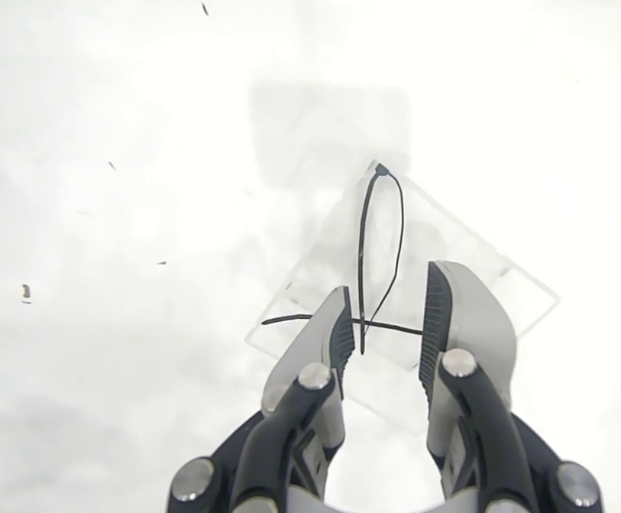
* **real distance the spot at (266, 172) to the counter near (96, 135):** 2.9 inches.
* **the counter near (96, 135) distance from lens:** 7.0 inches.
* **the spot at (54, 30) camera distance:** 6.5 inches.
